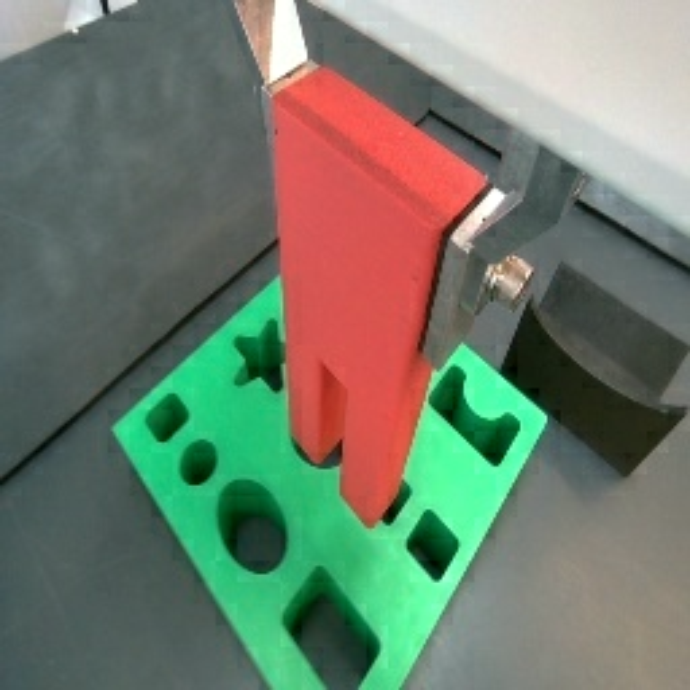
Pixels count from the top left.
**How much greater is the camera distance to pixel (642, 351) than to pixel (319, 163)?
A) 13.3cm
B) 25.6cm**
B

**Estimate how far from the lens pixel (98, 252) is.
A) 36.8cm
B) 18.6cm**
A

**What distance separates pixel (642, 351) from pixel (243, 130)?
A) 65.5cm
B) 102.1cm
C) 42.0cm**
C

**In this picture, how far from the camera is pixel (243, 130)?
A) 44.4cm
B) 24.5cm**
A

